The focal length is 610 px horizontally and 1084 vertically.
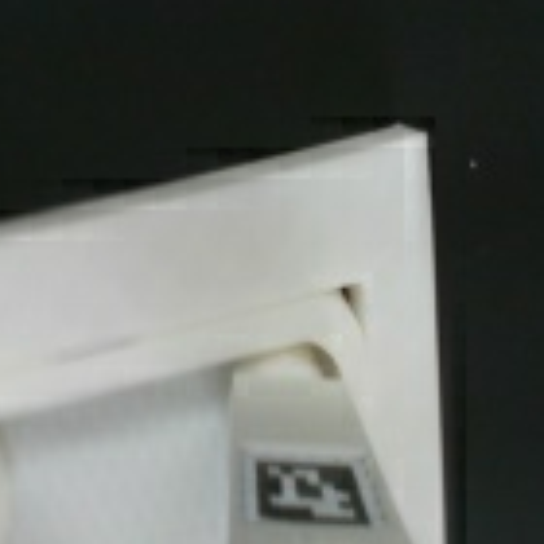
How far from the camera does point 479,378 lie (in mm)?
205

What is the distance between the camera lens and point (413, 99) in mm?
195

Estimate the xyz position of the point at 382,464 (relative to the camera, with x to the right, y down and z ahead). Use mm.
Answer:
(32, 32, 176)

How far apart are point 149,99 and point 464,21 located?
0.099 metres

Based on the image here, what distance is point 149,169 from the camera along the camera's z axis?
19.1 cm

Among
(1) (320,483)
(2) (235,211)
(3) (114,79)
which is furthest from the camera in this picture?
(3) (114,79)

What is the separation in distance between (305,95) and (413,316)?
53mm

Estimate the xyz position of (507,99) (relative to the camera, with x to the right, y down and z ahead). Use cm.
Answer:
(7.5, -3.1, 19.7)

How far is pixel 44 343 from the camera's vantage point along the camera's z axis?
166mm

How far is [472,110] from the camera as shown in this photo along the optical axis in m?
0.197

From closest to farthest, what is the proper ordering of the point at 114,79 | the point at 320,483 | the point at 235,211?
1. the point at 320,483
2. the point at 235,211
3. the point at 114,79

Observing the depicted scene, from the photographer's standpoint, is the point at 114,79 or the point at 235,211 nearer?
the point at 235,211

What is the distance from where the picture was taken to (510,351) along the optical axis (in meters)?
0.205

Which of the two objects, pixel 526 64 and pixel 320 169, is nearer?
pixel 320 169

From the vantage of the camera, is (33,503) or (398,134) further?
(33,503)

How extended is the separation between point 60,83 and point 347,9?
8.8cm

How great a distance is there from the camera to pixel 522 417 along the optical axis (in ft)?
0.681

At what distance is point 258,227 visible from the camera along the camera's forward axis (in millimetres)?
168

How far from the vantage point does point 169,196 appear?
0.547ft

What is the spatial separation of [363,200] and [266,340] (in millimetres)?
35

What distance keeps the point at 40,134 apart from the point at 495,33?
0.463 ft

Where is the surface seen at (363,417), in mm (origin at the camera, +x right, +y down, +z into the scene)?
(26, 24, 175)

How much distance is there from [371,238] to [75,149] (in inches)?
3.56
